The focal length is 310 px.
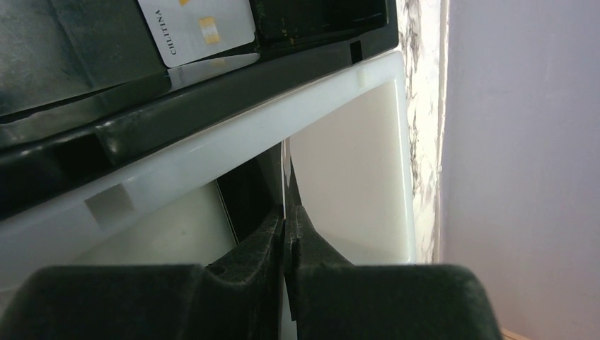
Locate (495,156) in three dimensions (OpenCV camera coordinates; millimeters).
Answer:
(253, -20, 398)

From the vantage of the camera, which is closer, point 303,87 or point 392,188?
point 303,87

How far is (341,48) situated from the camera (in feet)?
0.333

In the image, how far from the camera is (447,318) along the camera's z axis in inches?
1.19

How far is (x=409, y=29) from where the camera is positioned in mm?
304

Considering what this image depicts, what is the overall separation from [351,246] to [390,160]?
0.069m

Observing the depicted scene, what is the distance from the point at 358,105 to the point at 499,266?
41.9cm

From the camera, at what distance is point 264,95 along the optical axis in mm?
81

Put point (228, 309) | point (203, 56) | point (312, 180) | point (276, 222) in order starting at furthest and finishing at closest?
point (312, 180), point (203, 56), point (276, 222), point (228, 309)

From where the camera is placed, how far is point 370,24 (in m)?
0.124

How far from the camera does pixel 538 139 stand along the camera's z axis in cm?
35.9

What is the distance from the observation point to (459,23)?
0.383 metres

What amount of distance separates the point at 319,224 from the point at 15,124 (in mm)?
158

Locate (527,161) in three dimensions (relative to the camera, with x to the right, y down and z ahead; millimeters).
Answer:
(277, -14, 373)

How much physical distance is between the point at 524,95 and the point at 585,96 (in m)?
0.053

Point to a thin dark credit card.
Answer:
(286,166)

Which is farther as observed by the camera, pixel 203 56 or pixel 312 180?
pixel 312 180

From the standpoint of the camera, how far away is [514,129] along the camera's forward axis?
374 mm
